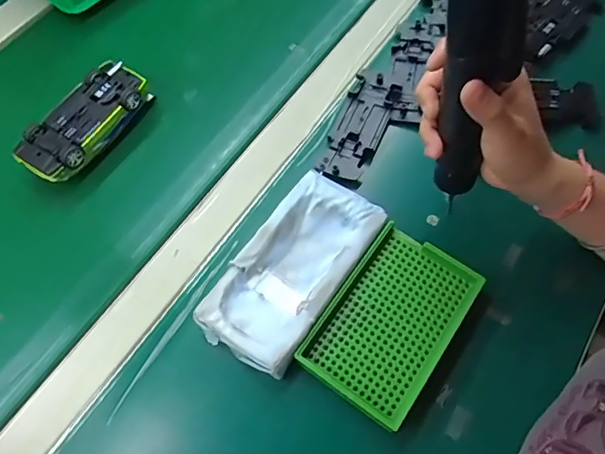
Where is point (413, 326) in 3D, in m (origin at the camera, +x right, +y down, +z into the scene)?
(0.088, 0.079, 0.370)

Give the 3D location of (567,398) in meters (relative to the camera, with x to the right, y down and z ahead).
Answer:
(0.160, 0.104, 0.279)

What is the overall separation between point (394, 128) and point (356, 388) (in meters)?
0.252

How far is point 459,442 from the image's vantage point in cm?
34.4

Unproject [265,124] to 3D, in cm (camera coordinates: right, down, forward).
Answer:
(-3.7, -10.2, 47.5)

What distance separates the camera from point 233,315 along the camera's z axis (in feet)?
1.191

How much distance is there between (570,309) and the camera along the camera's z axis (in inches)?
15.01

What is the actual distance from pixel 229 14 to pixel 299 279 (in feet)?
1.203

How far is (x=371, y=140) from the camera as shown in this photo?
0.446 m

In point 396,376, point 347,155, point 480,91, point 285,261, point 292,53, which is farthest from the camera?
point 292,53

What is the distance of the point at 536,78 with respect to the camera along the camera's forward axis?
455mm

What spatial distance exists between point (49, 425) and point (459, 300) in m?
0.330

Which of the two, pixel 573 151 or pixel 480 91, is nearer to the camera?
pixel 480 91

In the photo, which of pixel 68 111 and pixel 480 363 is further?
pixel 68 111

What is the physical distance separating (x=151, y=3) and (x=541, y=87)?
18.53 inches

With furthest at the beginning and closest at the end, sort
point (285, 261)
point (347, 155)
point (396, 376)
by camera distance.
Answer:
point (347, 155) > point (285, 261) > point (396, 376)

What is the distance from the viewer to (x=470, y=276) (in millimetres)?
375

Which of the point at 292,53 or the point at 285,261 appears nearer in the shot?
the point at 285,261

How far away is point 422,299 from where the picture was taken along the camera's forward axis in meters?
0.379

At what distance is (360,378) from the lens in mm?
356

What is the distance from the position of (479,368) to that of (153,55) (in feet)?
1.798

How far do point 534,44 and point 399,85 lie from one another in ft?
0.496

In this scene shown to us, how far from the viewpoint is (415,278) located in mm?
386
